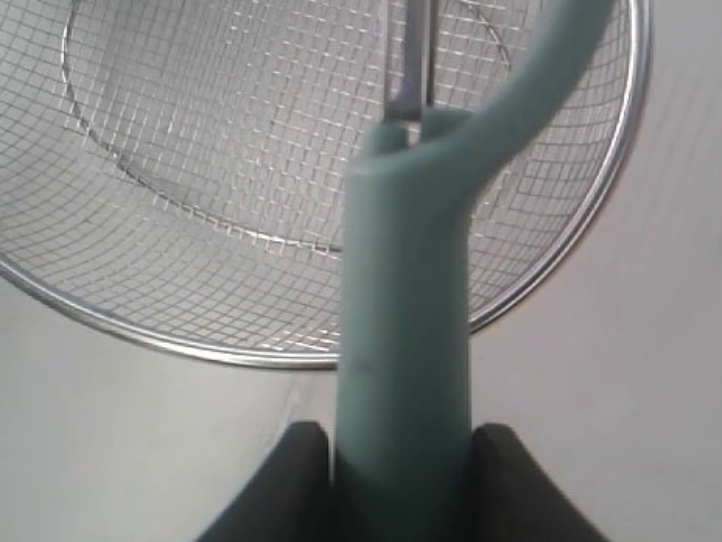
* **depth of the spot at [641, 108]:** 21.0 centimetres
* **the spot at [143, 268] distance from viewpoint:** 32.9 centimetres
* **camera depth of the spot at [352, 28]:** 31.3 centimetres
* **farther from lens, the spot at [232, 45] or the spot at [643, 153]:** the spot at [232, 45]
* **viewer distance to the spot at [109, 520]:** 34.3 centimetres
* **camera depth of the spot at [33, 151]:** 36.5 centimetres
